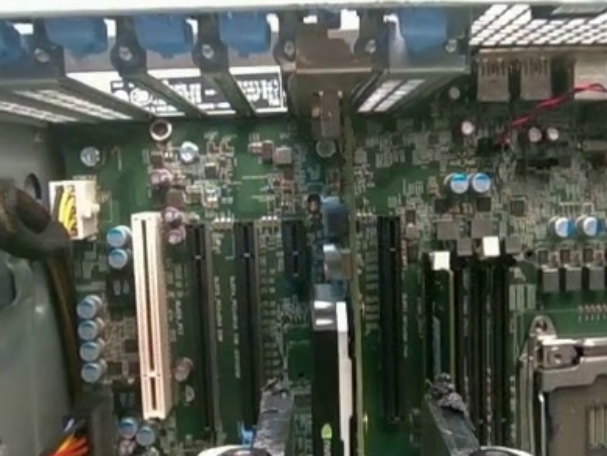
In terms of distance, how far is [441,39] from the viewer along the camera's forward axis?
0.478 ft

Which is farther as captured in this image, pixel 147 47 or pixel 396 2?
pixel 147 47

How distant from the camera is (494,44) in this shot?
0.225 metres

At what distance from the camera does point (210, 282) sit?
0.264 m

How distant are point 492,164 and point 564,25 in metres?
0.079

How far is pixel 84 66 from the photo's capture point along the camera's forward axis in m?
0.156

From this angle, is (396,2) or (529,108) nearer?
(396,2)

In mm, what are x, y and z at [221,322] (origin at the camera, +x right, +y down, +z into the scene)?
(-35, 41, 270)

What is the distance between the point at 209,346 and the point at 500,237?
136 millimetres

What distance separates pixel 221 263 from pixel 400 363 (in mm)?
89

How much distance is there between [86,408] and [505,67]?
0.221 m

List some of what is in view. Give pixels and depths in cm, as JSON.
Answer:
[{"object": "gpu", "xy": [332, 372], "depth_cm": 19.7}, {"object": "metal CPU socket", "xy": [601, 408], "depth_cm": 27.1}, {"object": "green motherboard", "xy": [519, 201], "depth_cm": 26.5}]

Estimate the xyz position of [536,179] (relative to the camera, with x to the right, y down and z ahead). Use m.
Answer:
(0.102, -0.021, 0.265)

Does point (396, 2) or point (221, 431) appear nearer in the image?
point (396, 2)

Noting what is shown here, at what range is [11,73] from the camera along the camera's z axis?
6.06 inches

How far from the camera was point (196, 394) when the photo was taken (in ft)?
0.890

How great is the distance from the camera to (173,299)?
0.881 ft

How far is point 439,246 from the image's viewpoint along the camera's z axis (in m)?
0.268
